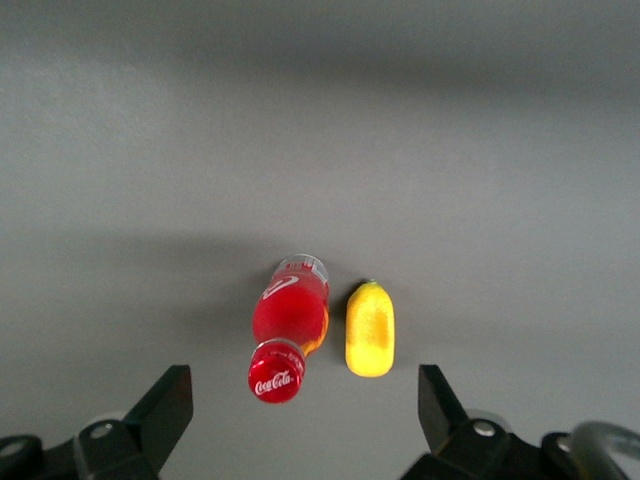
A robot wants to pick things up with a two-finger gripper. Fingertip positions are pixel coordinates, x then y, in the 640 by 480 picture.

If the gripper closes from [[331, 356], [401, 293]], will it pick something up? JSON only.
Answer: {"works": true}

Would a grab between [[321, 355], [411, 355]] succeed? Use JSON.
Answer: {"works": true}

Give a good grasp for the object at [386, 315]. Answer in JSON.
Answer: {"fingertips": [[336, 355], [400, 300]]}

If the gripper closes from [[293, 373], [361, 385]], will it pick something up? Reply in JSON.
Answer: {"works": false, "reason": "finger_hits_object"}

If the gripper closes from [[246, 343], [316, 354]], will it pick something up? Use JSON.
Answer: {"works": true}

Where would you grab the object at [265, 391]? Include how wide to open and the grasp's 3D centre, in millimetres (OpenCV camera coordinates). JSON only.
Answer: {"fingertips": [[237, 341], [323, 361]], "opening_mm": 50, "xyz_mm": [-25, 63, 218]}

